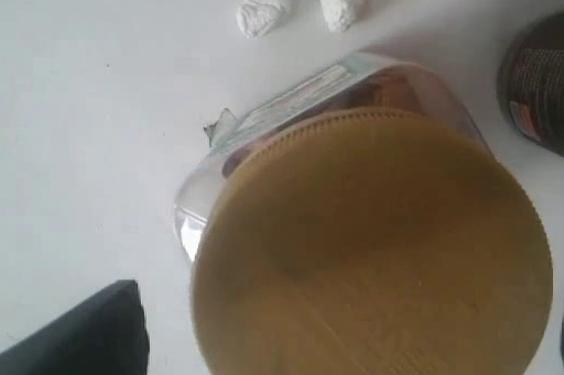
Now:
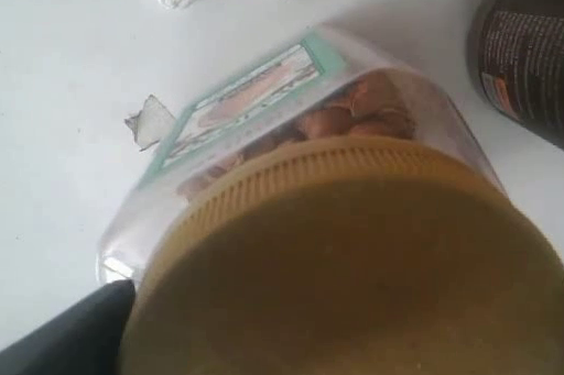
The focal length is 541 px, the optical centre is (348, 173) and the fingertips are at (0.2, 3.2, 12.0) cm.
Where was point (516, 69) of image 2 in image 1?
[537, 96]
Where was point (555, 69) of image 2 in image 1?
out of view
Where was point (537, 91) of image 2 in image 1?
[554, 112]
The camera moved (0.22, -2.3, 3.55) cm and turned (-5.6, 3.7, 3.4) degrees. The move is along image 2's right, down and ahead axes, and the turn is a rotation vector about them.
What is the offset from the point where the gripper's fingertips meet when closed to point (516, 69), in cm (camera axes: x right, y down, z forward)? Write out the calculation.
Match in image 1: (537, 96)
Lens distortion: small
Corrected for the turn = (537, 96) rotated by (5.6, -3.7, -3.4) degrees = (495, 33)
Parallax in y = 33 - 69 = -36 px
Pixels from centre = 33 - 173 = -140 px
Depth = (focal length × move down - pixels from centre × move ahead) / parallax = (541 × (-2.3) - (-140) × 3.55) / (-36) = (-1244.3 - (-497)) / (-36) = -747.3 / (-36) = 20.8 cm
Right of the camera = (x - centre x) × depth / focal length = (516 - 348) × 20.8 / 541 = 6.5 cm
Down from the camera = (y - centre y) × depth / focal length = (69 - 173) × 20.8 / 541 = -4.0 cm
Offset = (right, down, depth) - fingertips = (6.5, -4.0, 20.8) - (0.2, 3.2, 12.0) = (6.3, -7.2, 8.8) cm
Is that point where the fingertips would close? no
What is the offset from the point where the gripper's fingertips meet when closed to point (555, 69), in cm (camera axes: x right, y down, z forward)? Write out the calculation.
Match in image 1: out of view, so can't triangulate
Estimated depth ≈ 17.4 cm
Right of the camera = (x - centre x) × depth / focal length = (555 - 348) × 17.4 / 541 = 6.7 cm
Down from the camera = (y - centre y) × depth / focal length = (69 - 173) × 17.4 / 541 = -3.3 cm
Offset = (right, down, depth) - fingertips = (6.7, -3.3, 17.4) - (0.2, 3.2, 12.0) = (6.5, -6.5, 5.4) cm
Is that point where the fingertips would close? no
